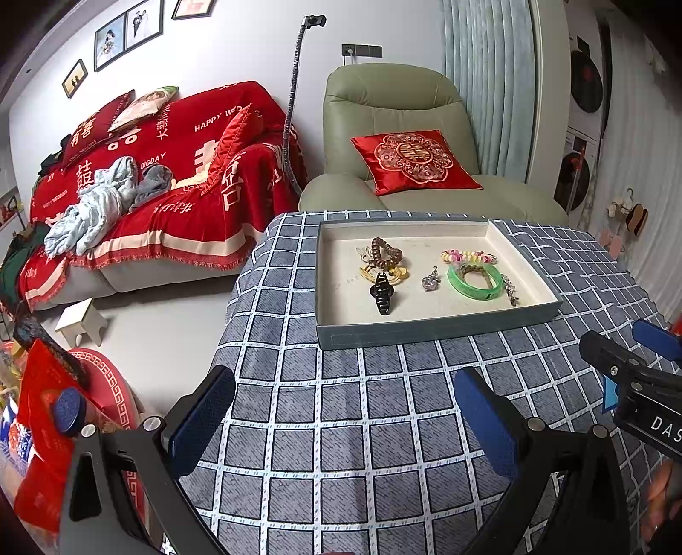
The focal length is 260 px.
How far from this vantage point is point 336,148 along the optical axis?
1066 mm

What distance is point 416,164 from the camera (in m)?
0.86

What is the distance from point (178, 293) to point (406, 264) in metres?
1.25

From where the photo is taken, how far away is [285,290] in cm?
31.8

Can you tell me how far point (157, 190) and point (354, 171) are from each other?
101.0 cm

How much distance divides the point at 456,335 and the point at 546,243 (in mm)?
357

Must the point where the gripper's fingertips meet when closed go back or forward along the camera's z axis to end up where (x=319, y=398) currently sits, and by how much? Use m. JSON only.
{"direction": "forward", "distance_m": 0.082}

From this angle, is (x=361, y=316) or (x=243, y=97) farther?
(x=243, y=97)

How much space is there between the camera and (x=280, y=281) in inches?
12.95

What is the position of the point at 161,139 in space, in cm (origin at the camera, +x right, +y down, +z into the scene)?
(-105.9, -88.0, 105.8)

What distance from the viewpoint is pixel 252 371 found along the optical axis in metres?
0.23

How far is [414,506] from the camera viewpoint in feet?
0.45

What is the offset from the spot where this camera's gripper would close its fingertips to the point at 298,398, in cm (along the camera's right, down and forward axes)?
(-3.9, 5.7, 8.2)

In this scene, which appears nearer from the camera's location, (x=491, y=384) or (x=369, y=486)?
(x=369, y=486)

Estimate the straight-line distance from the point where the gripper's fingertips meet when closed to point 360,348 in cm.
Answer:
12.3

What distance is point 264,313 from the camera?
28.7 centimetres

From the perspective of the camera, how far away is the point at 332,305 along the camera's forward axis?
0.29m

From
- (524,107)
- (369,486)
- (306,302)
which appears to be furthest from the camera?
(524,107)

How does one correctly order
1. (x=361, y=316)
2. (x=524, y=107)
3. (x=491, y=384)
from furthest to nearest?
(x=524, y=107) → (x=361, y=316) → (x=491, y=384)

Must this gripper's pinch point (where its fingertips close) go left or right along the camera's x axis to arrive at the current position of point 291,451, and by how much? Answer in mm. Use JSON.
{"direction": "left", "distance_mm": 41}

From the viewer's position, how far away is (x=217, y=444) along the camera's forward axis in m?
0.17

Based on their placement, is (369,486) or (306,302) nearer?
(369,486)

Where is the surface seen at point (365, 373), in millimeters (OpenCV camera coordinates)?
(19, 73, 228)

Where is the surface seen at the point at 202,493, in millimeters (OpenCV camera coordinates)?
(-110, 157, 138)

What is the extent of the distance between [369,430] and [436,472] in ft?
0.21

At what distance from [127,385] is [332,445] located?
540 mm

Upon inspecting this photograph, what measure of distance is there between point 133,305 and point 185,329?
1.602ft
